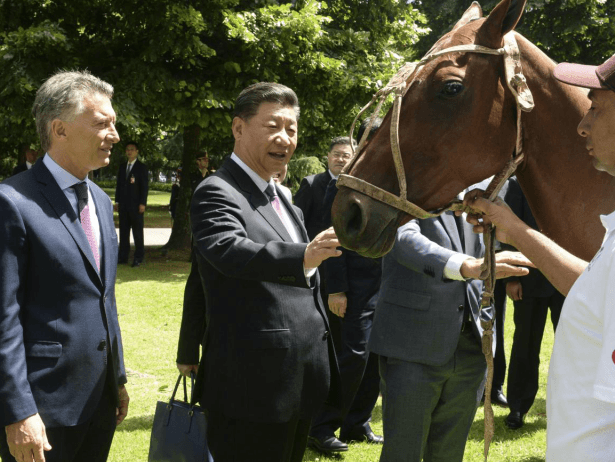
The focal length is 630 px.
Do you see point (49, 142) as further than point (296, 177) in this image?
No

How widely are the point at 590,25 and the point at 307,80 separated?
11169mm

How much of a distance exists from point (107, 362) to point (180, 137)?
87.8ft

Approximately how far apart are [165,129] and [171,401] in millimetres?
17111

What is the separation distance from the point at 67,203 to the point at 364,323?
318 cm

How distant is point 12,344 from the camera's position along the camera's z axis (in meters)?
2.25

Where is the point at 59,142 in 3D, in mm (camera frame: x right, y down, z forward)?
(-1028, -366, 2596)

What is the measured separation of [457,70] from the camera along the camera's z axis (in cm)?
214

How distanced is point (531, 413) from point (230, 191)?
435 cm

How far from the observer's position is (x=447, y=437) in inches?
127

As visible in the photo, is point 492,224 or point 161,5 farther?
point 161,5

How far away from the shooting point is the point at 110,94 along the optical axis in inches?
112

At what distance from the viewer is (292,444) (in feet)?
9.06

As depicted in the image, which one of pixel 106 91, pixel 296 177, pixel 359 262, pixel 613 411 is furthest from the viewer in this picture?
pixel 296 177

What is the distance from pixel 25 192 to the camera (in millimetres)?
2421

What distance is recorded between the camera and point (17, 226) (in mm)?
2324

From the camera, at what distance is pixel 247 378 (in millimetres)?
2598

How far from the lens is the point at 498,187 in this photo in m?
2.17

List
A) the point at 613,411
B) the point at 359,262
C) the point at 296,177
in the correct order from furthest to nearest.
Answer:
the point at 296,177 → the point at 359,262 → the point at 613,411

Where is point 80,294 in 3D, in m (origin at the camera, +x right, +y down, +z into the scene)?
(-0.90, 0.25, 2.48)

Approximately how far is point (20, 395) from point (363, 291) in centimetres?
337

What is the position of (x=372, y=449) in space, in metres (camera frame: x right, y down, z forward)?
(0.52, 1.74, 5.00)

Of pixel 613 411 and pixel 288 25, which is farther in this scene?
pixel 288 25
